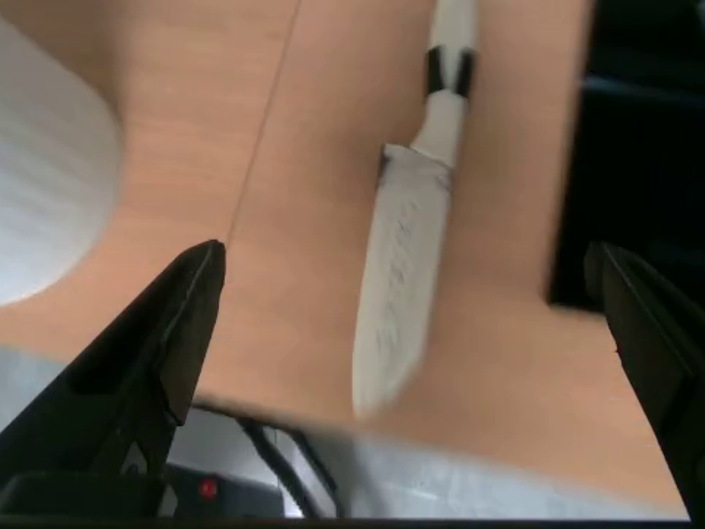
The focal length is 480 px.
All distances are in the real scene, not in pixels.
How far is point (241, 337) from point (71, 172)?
14.7cm

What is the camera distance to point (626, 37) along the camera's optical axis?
0.338 meters

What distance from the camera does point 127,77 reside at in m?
0.371

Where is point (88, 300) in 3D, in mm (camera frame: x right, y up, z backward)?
(-183, -25, -340)

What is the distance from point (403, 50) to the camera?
355 mm

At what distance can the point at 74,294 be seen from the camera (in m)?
0.343

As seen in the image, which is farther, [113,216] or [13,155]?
[113,216]

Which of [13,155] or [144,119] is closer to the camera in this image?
[13,155]

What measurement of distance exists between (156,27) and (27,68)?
0.136 meters

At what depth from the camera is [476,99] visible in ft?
1.117

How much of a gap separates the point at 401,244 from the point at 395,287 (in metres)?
0.028

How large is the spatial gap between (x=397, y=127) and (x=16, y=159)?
231 mm

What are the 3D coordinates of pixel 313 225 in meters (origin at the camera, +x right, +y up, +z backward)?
(-0.027, 0.027, -0.335)

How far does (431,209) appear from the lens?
31.1 centimetres

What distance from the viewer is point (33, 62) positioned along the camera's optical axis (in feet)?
0.909

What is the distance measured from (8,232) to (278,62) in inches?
8.30

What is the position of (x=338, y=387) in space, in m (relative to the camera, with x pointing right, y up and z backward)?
(-0.009, -0.080, -0.316)

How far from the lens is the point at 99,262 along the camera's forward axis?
13.64 inches

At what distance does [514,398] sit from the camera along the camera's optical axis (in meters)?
0.307

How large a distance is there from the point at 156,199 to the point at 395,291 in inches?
7.30
